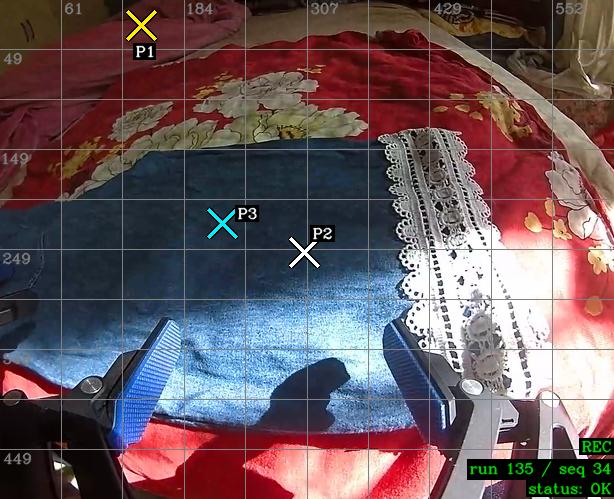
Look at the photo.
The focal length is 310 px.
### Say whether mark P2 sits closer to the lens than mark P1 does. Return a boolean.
true

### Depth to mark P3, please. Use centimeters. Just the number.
20.0

